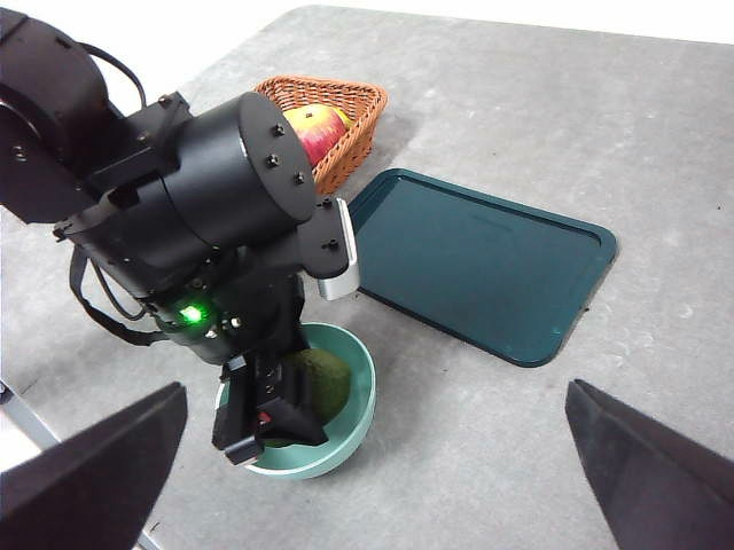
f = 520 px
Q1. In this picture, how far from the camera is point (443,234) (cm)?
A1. 51.9 cm

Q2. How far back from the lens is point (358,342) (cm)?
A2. 38.5 cm

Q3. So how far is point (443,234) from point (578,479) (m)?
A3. 0.256 m

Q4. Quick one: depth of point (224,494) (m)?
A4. 0.393 m

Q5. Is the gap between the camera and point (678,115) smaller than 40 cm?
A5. No

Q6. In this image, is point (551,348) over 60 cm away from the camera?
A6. No

